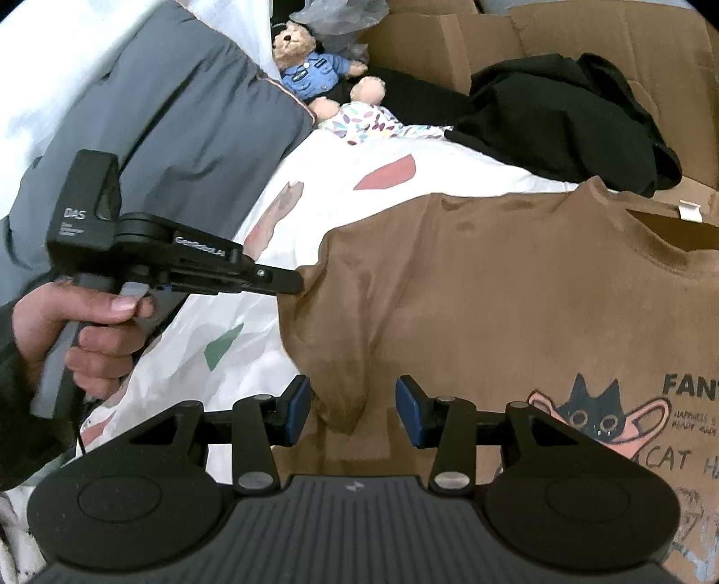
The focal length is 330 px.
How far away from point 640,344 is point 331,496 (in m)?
0.216

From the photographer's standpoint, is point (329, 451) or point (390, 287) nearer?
point (329, 451)

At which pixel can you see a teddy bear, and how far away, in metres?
[306, 68], 0.536 metres

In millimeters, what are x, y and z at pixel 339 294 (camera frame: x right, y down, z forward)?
(-16, -9, 305)

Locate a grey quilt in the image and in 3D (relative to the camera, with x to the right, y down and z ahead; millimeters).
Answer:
(180,135), at (-270, -259, 417)

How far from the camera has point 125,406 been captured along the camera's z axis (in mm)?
410

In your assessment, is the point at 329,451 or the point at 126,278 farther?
the point at 329,451

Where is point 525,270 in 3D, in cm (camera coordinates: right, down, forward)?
(13.5, -2.8, 24.3)

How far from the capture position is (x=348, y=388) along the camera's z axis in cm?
24.6

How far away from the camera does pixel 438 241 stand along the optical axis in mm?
301

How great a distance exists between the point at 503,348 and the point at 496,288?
5.5 cm

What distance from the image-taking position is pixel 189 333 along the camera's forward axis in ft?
1.510

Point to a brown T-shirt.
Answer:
(495,293)

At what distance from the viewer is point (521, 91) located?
290mm

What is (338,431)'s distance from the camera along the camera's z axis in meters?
0.228

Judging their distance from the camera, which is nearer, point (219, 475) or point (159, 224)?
point (159, 224)

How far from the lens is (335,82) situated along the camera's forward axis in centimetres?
56.6

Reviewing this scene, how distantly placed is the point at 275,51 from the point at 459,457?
698 mm

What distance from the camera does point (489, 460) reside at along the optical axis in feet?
0.545

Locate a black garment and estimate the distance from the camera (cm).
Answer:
(562,104), 26.3 cm

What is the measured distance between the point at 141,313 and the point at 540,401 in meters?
0.251

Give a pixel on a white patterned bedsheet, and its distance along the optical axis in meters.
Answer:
(360, 153), 0.436 meters
